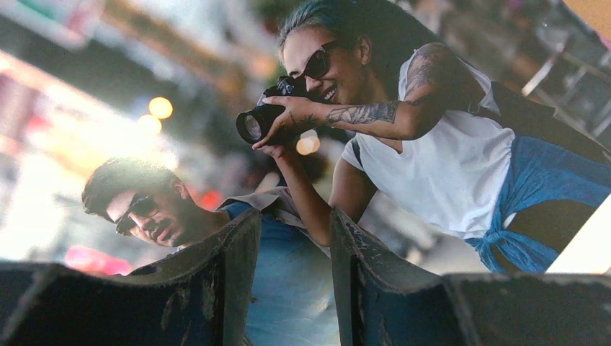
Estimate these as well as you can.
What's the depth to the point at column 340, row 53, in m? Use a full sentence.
The camera is separated from the point at column 340, row 53 by 0.135 metres.
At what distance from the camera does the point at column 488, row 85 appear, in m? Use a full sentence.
The z-distance from the camera to the point at column 488, row 85 is 0.151 metres.
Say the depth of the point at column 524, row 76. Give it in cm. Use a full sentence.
The point at column 524, row 76 has a depth from the camera of 15.2 centimetres.
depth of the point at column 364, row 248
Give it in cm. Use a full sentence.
Relative to the camera, the point at column 364, row 248 sits at a depth of 9.1 centimetres.
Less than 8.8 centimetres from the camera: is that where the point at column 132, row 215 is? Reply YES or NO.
NO
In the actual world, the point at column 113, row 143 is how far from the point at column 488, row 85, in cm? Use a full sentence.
The vector from the point at column 113, row 143 to the point at column 488, row 85 has a length of 17.3 centimetres.
